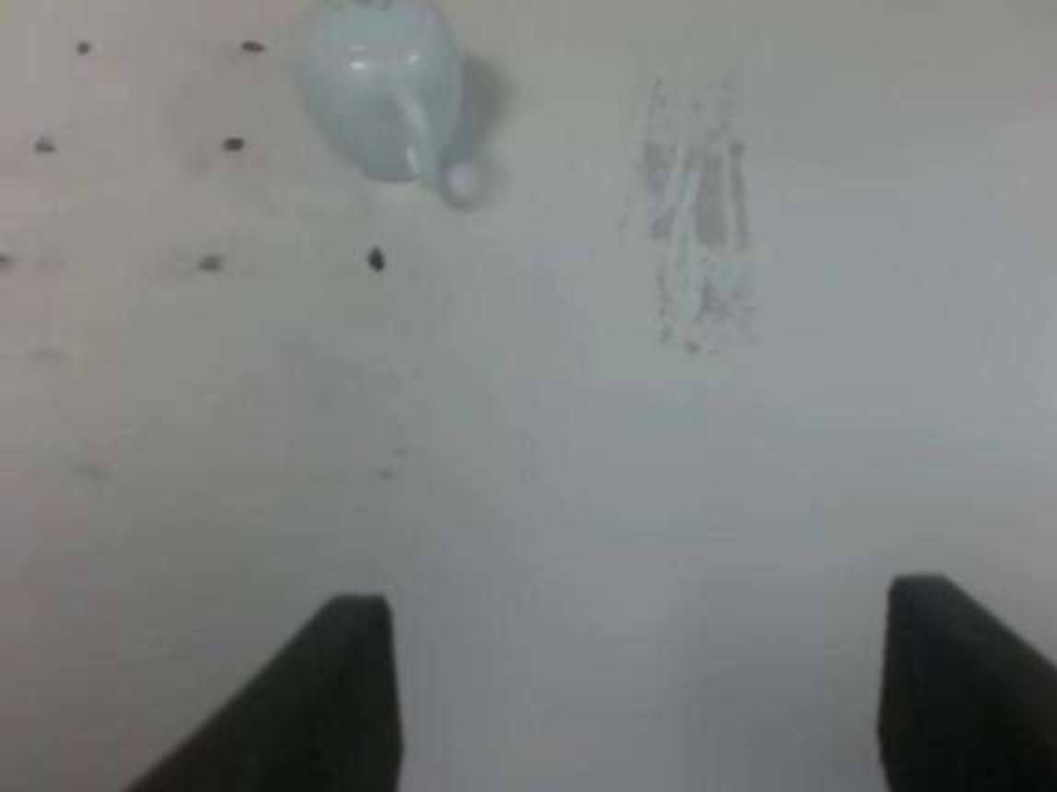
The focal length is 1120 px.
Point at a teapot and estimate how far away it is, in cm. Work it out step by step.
Location: (383, 83)
Edge pixels: (298, 52), (463, 92)
Size in pixels = √((463 − 298)² + (92 − 52)²) = 170 px
True size ≈ 7.0 cm
Depth = focal length × true size ÷ size in pixels = 1120 × 7.0 ÷ 170 = 46.1 cm
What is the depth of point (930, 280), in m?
0.461
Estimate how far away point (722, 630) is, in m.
0.375
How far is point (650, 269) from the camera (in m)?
0.462
